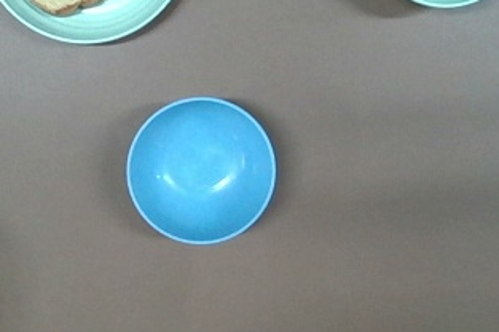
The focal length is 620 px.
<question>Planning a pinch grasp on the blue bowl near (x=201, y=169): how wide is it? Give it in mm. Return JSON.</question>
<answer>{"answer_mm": 138}</answer>
